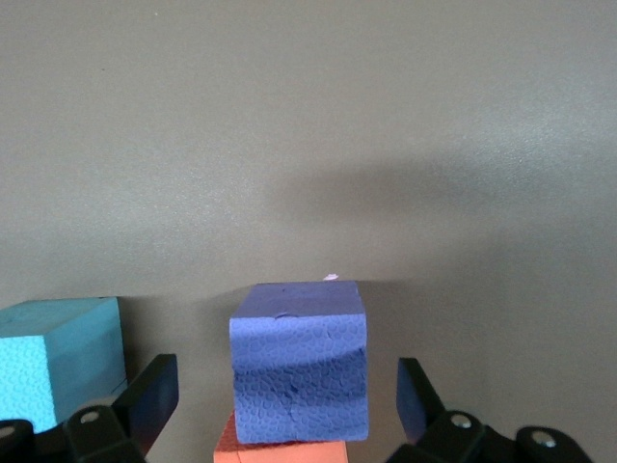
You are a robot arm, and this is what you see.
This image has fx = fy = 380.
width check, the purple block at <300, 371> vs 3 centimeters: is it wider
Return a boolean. True
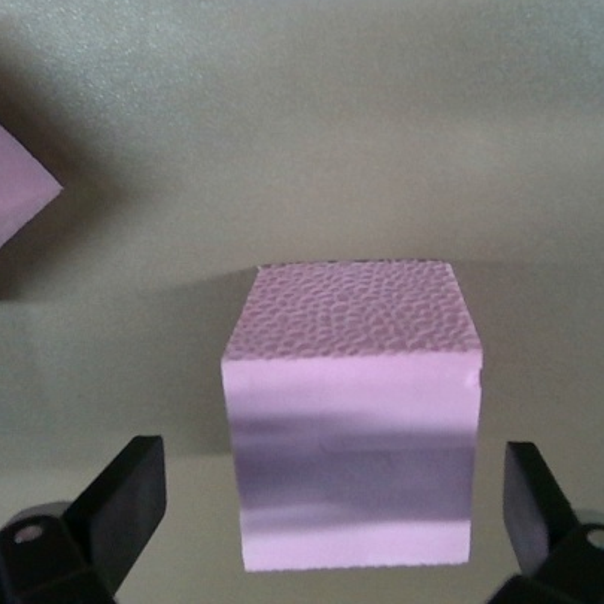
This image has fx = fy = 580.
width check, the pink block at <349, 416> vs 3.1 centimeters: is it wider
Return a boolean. True
